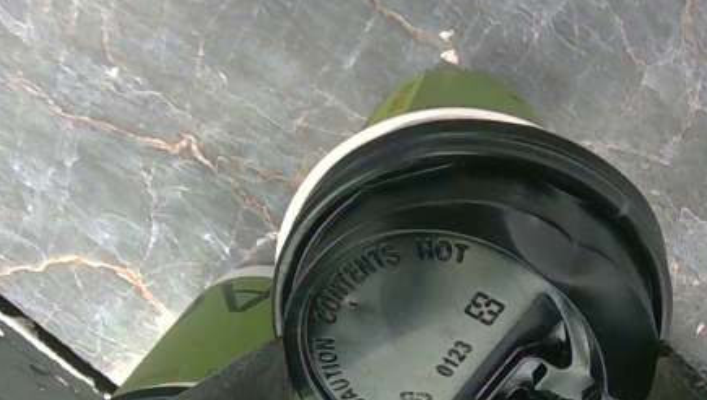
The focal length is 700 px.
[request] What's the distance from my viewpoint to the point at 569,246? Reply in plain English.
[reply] The distance between the lens and the point at 569,246 is 125 mm.
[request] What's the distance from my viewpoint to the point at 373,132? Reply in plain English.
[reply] The distance between the lens and the point at 373,132 is 151 mm.
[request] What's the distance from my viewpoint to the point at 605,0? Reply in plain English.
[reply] The distance between the lens and the point at 605,0 is 245 mm.
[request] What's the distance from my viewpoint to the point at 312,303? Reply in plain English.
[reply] The distance between the lens and the point at 312,303 is 142 mm.
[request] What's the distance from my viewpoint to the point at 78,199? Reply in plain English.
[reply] The distance between the lens and the point at 78,199 is 298 mm.
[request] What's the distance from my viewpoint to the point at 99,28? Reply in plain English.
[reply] The distance between the lens and the point at 99,28 is 271 mm.
